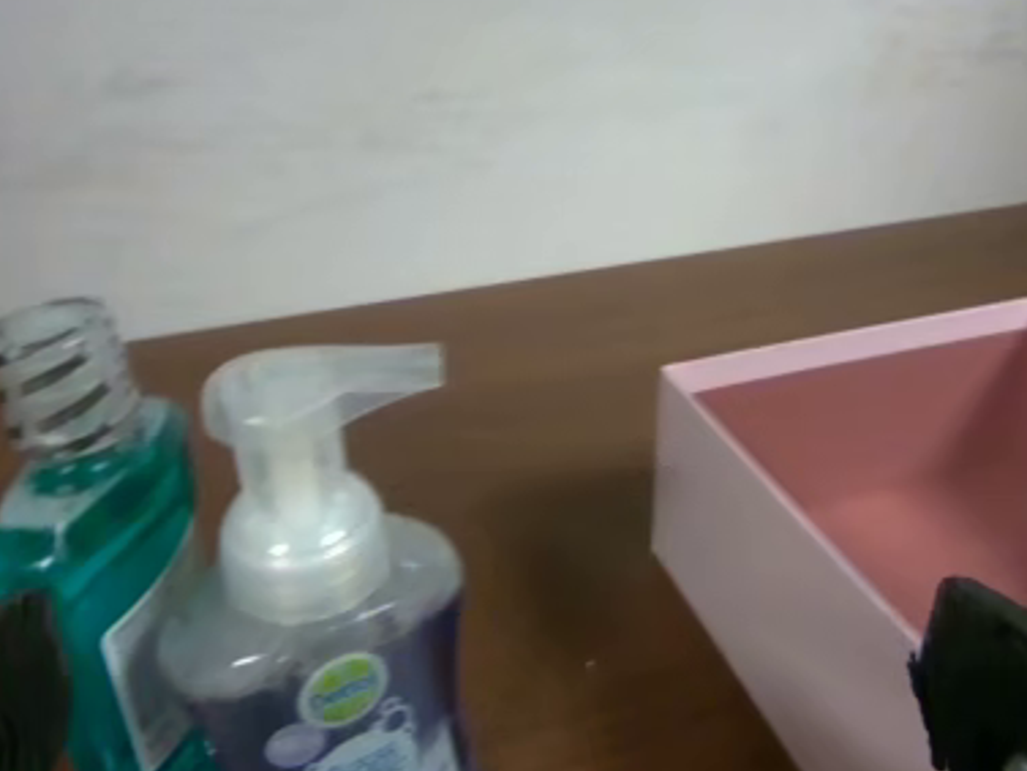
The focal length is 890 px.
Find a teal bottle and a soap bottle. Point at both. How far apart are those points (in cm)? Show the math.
Teal bottle: at (74, 562), depth ≈ 21.9 cm
Soap bottle: at (309, 641), depth ≈ 22.0 cm
Difference across the image ≈ 6.1 cm
Depth difference = 22.0 - 21.9 = 0.1 cm
Straight-line distance = √(difference across the image² + depth difference²) = √(6.1² + 0.1²) = 6.1 cm
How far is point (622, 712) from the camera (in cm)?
31.5
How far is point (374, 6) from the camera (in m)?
0.561
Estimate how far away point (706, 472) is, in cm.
32.7
